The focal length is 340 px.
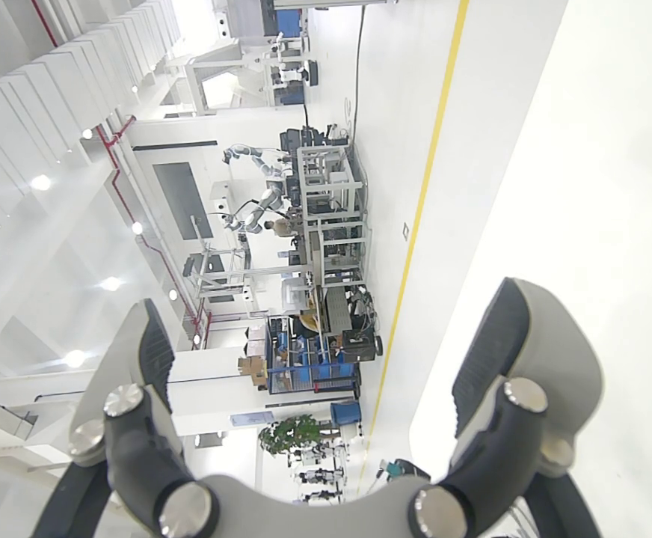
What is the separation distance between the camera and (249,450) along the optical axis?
23.463ft

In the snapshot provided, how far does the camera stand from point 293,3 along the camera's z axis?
8.238ft

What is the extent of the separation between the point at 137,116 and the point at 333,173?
4625 millimetres

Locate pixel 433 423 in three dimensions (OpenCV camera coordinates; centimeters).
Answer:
(21.5, 31.3, 66.7)

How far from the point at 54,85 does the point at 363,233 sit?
14.270 feet

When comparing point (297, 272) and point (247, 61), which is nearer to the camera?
point (297, 272)

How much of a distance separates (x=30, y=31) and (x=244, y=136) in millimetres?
3219

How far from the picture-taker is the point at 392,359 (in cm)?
357.4

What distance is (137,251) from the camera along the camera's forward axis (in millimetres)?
6579

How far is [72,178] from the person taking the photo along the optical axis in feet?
17.04

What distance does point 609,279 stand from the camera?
10.13 inches

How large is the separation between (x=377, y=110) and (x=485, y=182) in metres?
2.04

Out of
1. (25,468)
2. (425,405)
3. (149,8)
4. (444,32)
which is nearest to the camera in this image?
(425,405)

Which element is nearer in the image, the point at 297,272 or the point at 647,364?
the point at 647,364

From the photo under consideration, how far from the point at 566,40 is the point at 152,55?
7.31 meters

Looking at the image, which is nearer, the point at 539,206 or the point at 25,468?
the point at 539,206

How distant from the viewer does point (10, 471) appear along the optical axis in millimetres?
4635

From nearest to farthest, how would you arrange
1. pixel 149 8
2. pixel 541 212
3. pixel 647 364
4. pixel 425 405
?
pixel 647 364, pixel 541 212, pixel 425 405, pixel 149 8

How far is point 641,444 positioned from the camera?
239 millimetres

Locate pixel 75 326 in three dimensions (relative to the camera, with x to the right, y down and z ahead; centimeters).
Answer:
(-423.8, 97.8, 544.2)

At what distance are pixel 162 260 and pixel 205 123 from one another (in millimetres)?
3064

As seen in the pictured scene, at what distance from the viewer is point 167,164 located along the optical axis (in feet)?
22.03

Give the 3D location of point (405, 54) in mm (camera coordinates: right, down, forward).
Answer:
(575, -1554, 2481)
